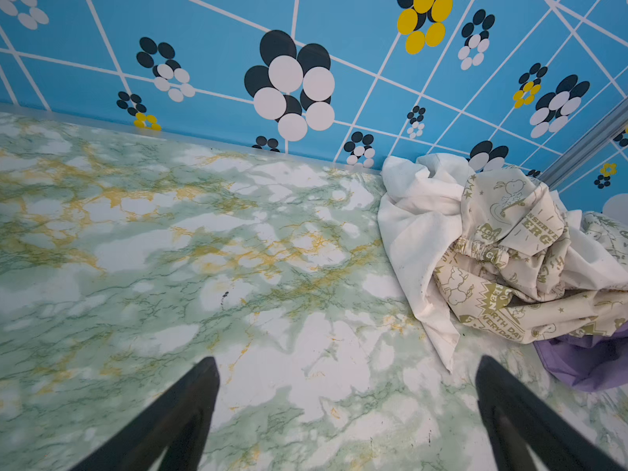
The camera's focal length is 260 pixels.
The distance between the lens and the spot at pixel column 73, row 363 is 0.275 m.
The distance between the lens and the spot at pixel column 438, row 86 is 0.458 m.
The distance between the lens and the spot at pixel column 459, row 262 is 0.372 m.
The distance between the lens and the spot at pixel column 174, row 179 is 0.413 m.
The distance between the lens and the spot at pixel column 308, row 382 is 0.308 m.
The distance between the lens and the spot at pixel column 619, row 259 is 0.279 m.
